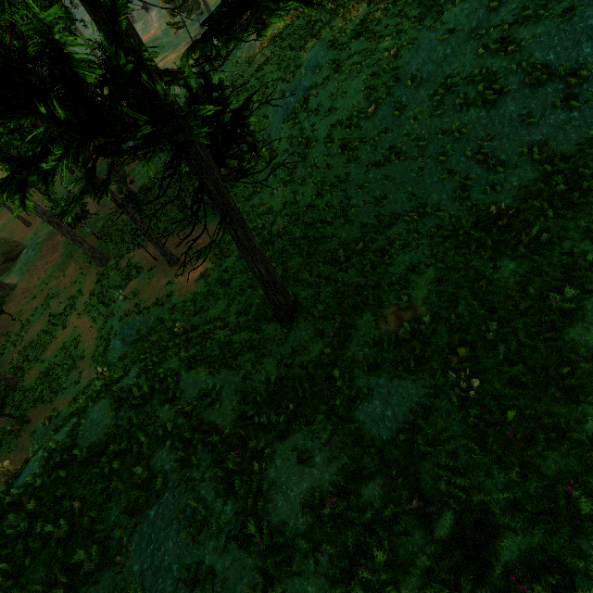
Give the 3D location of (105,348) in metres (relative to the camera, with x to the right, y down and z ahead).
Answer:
(-13.32, 3.64, 20.64)

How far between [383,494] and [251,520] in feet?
8.70

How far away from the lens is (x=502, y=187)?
9633 millimetres

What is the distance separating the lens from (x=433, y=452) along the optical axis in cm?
614

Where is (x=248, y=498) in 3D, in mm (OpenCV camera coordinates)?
(-1013, 4280, 6297)

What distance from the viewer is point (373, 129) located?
1452cm

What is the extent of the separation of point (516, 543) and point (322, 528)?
3.15 meters

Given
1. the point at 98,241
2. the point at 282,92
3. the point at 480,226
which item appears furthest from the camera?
the point at 98,241

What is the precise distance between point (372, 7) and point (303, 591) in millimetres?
25405

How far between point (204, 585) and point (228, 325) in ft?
31.6

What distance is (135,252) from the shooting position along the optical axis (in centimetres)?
2620

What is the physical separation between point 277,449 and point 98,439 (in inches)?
213

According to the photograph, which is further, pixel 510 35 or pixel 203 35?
pixel 510 35

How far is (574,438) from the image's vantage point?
5160 mm

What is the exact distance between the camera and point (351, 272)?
12.3 metres

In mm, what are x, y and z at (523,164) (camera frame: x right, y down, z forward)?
(7276, -4224, 9484)

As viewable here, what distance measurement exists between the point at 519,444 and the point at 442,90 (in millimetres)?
12628

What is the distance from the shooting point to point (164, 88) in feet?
13.9

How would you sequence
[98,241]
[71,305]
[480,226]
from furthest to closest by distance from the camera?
[98,241], [71,305], [480,226]

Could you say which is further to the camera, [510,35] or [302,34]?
[302,34]

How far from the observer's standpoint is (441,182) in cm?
1119

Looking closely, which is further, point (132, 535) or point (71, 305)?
point (71, 305)

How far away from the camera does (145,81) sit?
4215 millimetres
